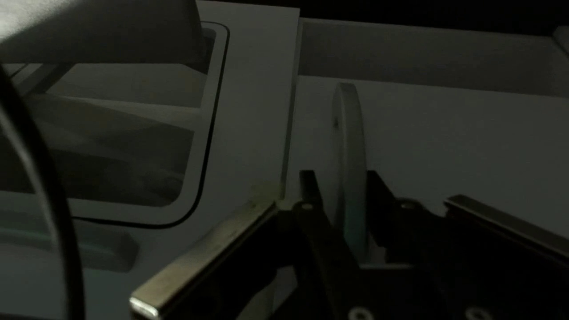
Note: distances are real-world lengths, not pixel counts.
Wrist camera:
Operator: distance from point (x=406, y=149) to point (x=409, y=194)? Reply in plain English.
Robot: As the crow flies, point (x=406, y=149) to point (x=409, y=194) is 3.3 cm.
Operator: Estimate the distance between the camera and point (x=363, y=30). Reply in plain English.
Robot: Point (x=363, y=30) has a depth from the camera of 32.9 cm.
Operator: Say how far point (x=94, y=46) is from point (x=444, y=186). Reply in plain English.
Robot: Point (x=444, y=186) lies at a distance from point (x=94, y=46) of about 23.5 cm.
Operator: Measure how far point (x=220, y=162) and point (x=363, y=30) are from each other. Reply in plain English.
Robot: As the crow flies, point (x=220, y=162) to point (x=363, y=30) is 21.8 cm.
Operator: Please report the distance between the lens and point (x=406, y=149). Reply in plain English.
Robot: From where the picture was taken, point (x=406, y=149) is about 21.7 cm away.
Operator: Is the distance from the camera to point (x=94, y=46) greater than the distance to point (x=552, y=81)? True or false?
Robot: false
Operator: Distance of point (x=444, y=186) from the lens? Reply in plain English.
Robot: Point (x=444, y=186) sits 20.2 cm from the camera.
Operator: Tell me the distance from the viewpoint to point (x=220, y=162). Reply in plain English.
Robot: Point (x=220, y=162) appears at a camera distance of 20.4 cm.
